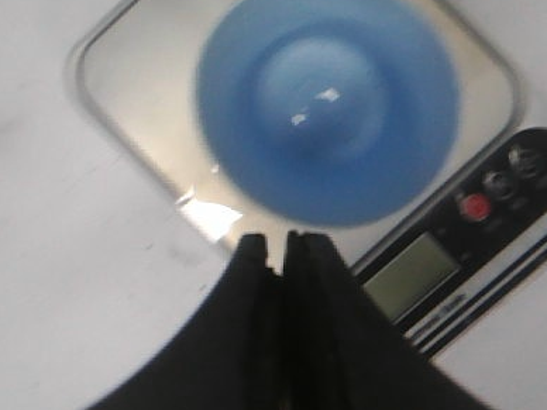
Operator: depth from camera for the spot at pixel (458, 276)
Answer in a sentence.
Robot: Looking through the camera, the spot at pixel (458, 276) is about 29.4 centimeters away.
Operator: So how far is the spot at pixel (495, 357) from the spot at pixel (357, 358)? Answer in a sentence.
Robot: The distance from the spot at pixel (495, 357) to the spot at pixel (357, 358) is 25.7 centimeters.
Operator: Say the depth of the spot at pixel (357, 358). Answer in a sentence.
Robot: The camera is separated from the spot at pixel (357, 358) by 8.1 centimeters.
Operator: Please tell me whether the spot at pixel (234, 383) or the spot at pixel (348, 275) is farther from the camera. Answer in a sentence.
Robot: Depth comparison of the spot at pixel (234, 383) and the spot at pixel (348, 275): the farther is the spot at pixel (348, 275).
